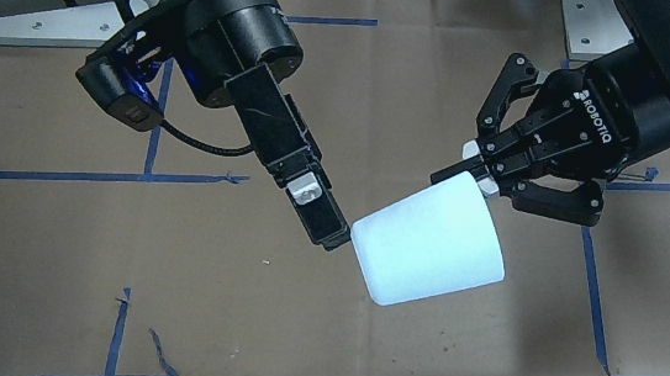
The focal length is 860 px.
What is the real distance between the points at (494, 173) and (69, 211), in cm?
57.5
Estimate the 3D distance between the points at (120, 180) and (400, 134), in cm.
31.7
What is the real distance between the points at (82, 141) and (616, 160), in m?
0.68
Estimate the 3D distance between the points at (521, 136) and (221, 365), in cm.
43.9
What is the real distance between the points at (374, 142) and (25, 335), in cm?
42.2
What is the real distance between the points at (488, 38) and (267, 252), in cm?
40.5
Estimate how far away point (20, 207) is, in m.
0.93
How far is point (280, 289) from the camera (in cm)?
90.1
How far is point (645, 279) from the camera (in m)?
0.93
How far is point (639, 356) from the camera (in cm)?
88.1
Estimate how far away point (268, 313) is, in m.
0.88
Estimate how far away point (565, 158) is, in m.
0.56
